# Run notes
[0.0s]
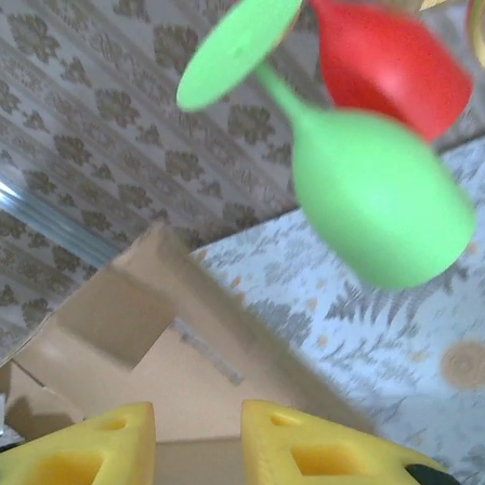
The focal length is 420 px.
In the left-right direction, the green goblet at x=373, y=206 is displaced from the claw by 9 cm right.
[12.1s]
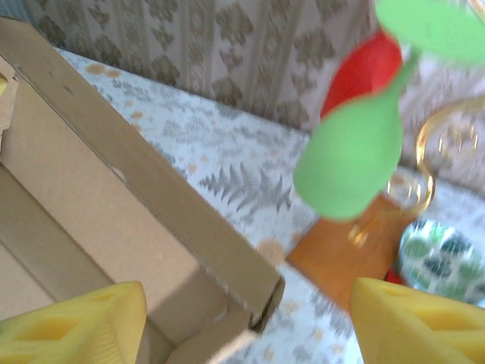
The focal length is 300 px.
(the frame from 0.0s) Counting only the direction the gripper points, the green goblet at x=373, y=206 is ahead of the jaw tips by 14 cm.
